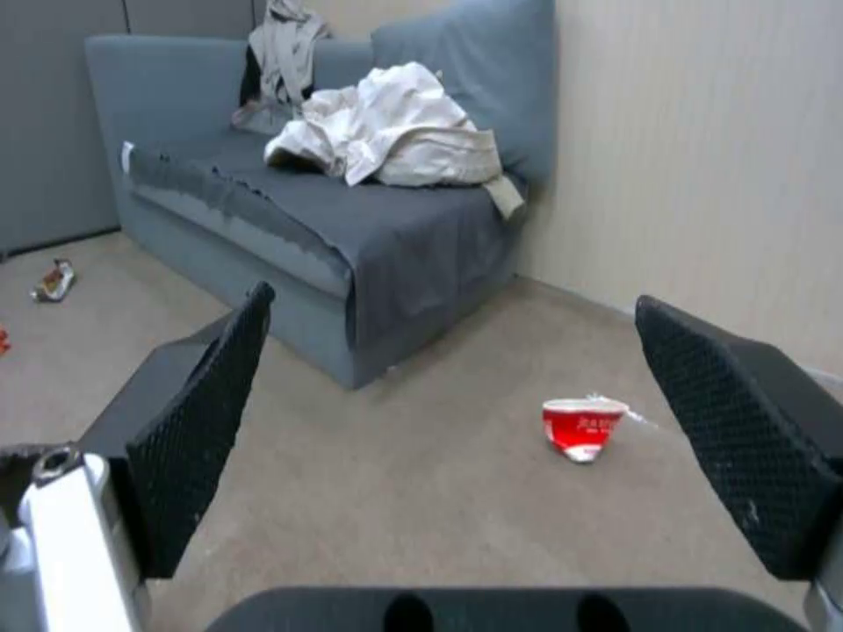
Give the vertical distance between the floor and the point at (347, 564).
0.0 cm
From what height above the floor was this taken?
50.6 cm
